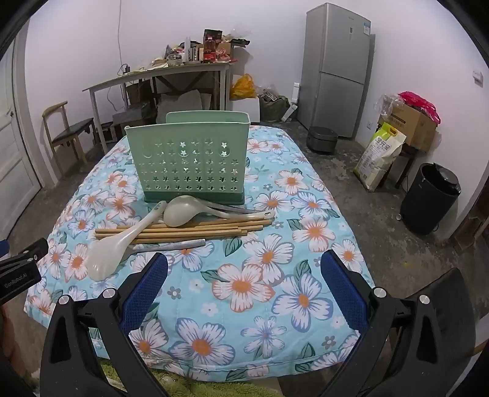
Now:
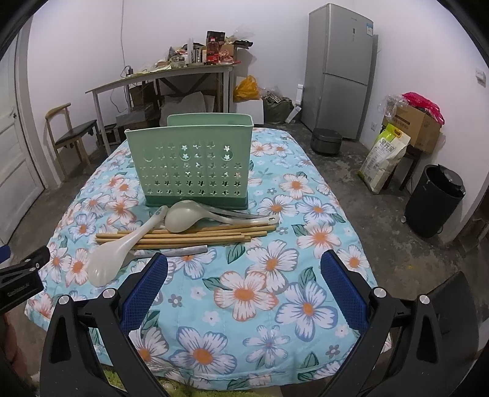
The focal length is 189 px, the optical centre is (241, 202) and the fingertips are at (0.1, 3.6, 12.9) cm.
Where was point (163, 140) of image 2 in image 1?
[162, 137]
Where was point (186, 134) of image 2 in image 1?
[184, 131]
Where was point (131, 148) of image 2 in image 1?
[130, 145]
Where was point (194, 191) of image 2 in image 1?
[192, 186]
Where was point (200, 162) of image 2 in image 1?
[198, 158]
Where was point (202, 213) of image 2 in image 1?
[200, 208]
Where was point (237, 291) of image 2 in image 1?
[234, 283]
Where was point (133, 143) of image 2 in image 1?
[133, 139]
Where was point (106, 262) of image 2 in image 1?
[105, 257]
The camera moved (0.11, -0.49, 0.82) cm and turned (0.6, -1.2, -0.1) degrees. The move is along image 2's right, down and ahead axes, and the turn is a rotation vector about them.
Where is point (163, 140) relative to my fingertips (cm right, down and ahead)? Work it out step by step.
In image 1: (162, 137)
Lens distortion: too large to triangulate
Estimated depth ~ 23.8 cm
Right of the camera ~ -10.9 cm
Down from the camera ~ -8.7 cm
From the fingertips = (right, down, depth) - fingertips = (-10.9, -8.7, 23.8) - (0.1, 3.6, 12.9) = (-11.0, -12.3, 10.9) cm
Would closing now pinch that exact spot? no
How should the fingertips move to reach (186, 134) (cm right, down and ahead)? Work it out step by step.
In image 1: (184, 131)
Lens distortion: small
Without the rotation = (184, 131) rotated by (-0.6, 1.2, 0.1) degrees = (189, 134)
Parallax in x = 189 - 186 = 3 px, too small to triangulate
Estimated depth ~ 23.3 cm
Right of the camera ~ -7.4 cm
Down from the camera ~ -9.1 cm
From the fingertips = (right, down, depth) - fingertips = (-7.4, -9.1, 23.3) - (0.1, 3.6, 12.9) = (-7.5, -12.7, 10.4) cm
Would closing now pinch that exact spot? no
